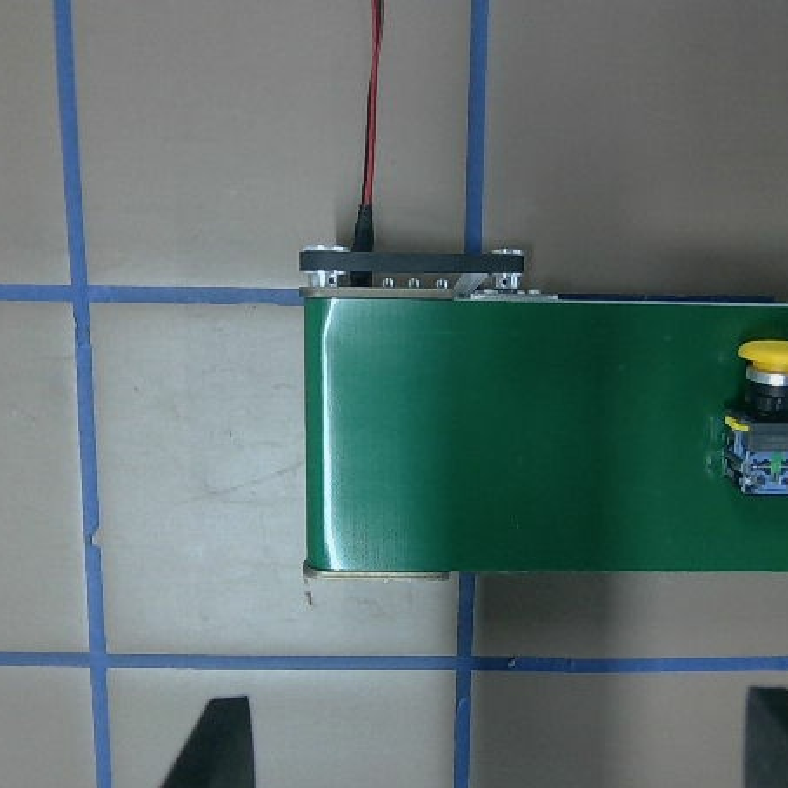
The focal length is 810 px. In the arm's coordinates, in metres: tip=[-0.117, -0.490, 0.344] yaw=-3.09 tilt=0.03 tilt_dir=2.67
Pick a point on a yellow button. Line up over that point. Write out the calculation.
Yellow button: pixel (769, 355)
Spot straight below the gripper: (441, 460)
Offset right in the picture: about 0.172 m
Offset up in the picture: about 0.054 m
Picture right, in the arm's axes = (cos(yaw), sin(yaw)) = (cos(-3.09), sin(-3.09)) = (-0.999, -0.052)
Picture up, in the arm's axes = (-sin(yaw), cos(yaw)) = (0.052, -0.999)
Move = offset right * picture right + offset up * picture up = 0.172 * (-0.999, -0.052) + 0.054 * (0.052, -0.999) = (-0.169, -0.063) m
New position = tip + move = (-0.117, -0.490) + (-0.169, -0.063) = (-0.286, -0.553) m
Distance to move = sqrt((-0.169)^2 + (-0.063)^2) = 0.180 m
Lined up before the move (within 0.02 m)? 0.180 >= 0.02, so no
